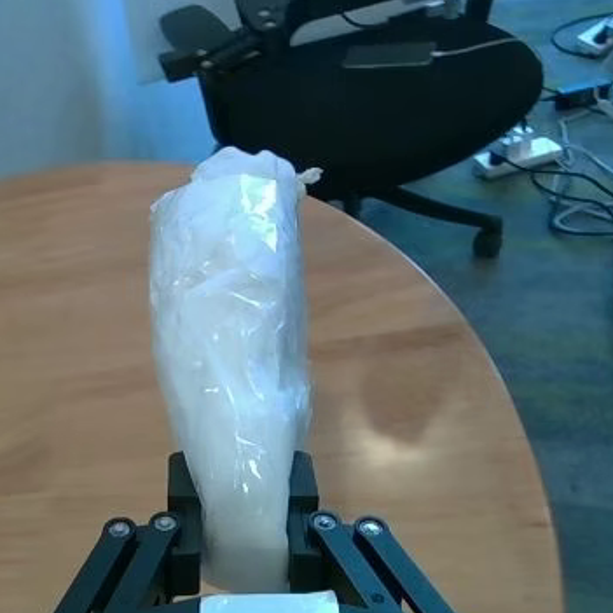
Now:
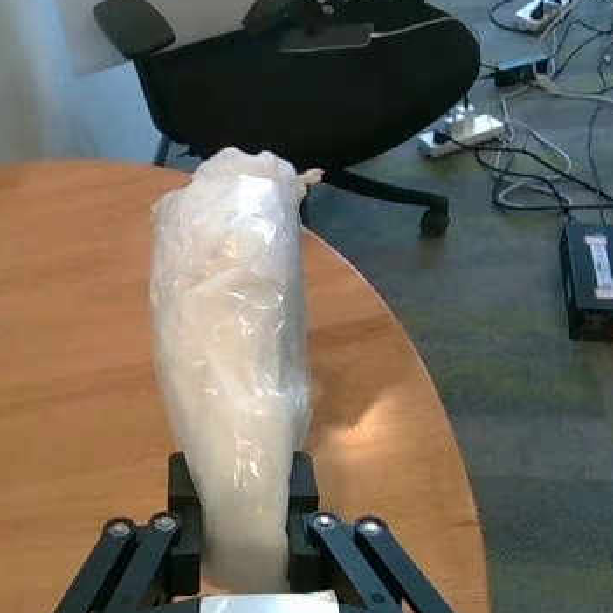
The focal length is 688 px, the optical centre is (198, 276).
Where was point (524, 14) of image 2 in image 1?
[587, 38]
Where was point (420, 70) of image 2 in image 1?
[481, 90]
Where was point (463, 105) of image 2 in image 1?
[521, 127]
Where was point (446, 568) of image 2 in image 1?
[517, 565]
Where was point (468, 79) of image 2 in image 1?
[528, 101]
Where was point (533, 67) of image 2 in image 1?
[595, 91]
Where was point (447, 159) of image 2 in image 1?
[503, 181]
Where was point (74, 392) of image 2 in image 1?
[152, 380]
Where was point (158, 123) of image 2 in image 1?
[216, 132]
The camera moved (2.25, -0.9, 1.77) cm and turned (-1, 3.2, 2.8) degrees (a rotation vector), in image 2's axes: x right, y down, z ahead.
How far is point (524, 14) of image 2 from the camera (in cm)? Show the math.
In image 1: (587, 38)
Lens distortion: small
Corrected for the turn = (587, 38) rotated by (1, -3.2, -2.8) degrees = (528, 14)
Parallax in x = 528 - 524 = 4 px, too small to triangulate
Depth ~ 199.8 cm
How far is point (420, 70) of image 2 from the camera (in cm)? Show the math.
In image 1: (481, 90)
Lens distortion: small
Corrected for the turn = (481, 90) rotated by (1, -3.2, -2.8) degrees = (429, 69)
Parallax in x = 429 - 420 = 9 px, too small to triangulate
Depth ~ 111.1 cm
